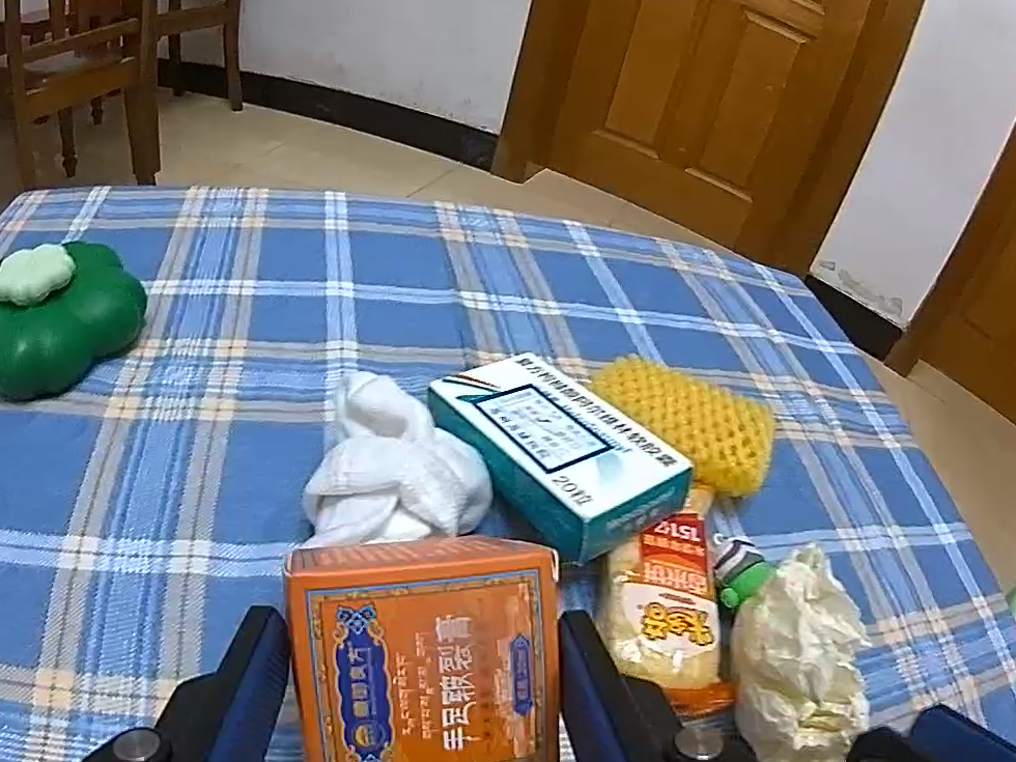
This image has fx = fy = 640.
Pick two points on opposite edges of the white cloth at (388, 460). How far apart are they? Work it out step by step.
Actual size ≈ 5.1 cm
Edge pixels: (321, 460), (483, 460)
Size in pixels = 483 - 321 = 162 px
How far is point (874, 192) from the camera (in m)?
1.28
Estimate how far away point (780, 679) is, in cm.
14.6
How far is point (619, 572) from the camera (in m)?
0.19
